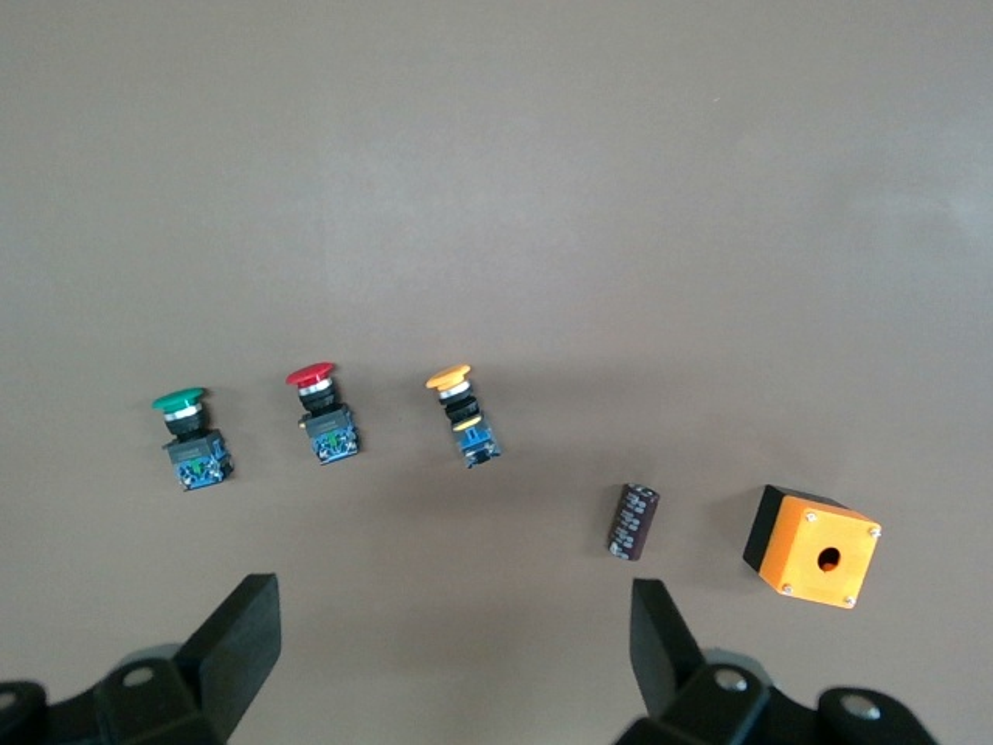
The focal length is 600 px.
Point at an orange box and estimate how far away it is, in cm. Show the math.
Position in the image: (815, 547)
Edges: (792, 596), (826, 501)
Apparent span = √((826 − 792)² + (596 − 501)²) = 101 px
Actual span ≈ 8.5 cm
Depth = focal length × actual span / apparent span = 600 × 8.5 / 101 = 50.5 cm
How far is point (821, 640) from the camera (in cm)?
58.1
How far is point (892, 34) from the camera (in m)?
0.500
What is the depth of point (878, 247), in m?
0.526
